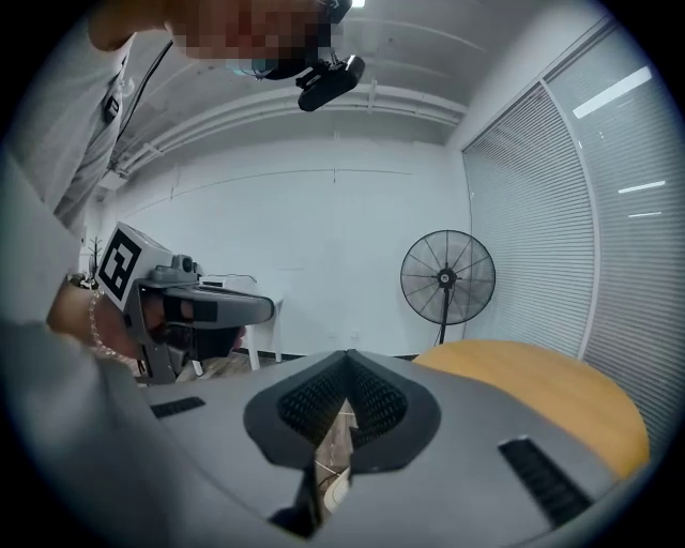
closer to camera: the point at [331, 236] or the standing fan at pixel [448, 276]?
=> Comparing the point at [331, 236] with the standing fan at pixel [448, 276], the nearer to the camera is the standing fan at pixel [448, 276].
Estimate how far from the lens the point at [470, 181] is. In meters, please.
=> The range from the camera to the point at [470, 181] is 1.310 m.
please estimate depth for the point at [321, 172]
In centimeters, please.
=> The range from the camera to the point at [321, 172] is 167.7 cm.
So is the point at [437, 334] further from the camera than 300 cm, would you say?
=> no
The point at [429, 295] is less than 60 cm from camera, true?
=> no
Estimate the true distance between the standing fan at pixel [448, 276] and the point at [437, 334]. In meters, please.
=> distance from the standing fan at pixel [448, 276] to the point at [437, 334] is roughly 0.931 m
